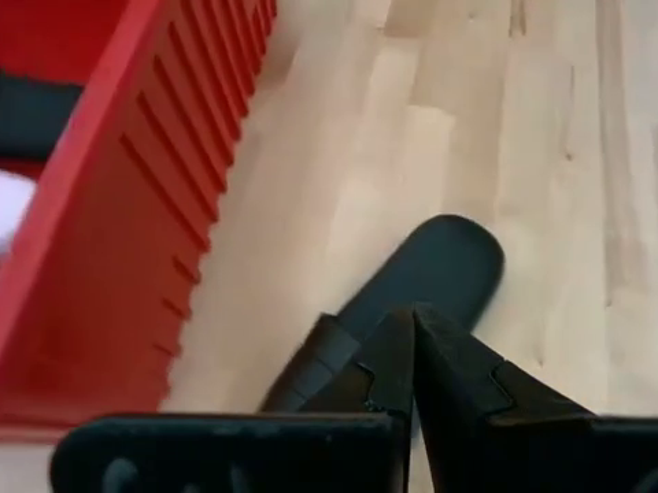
| the surface at (362, 329) depth (from camera) (centimeters) | 32.8 |
| lens-to-surface at (95, 206) distance (centimeters) | 22.9 |
| distance from camera to the black slide at pixel (429, 271) (centimeters) | 34.7 |
| the surface at (88, 134) z-depth (centimeters) | 21.5 |
| the surface at (199, 93) depth (centimeters) | 34.3 |
| d(the surface at (359, 380), the black slide at pixel (429, 271)) (centimeters) | 28.9 |
| dist the surface at (95, 206) to the surface at (362, 329) (centimeters) | 19.1 |
| the surface at (82, 327) distance from lens (centimeters) | 24.5 |
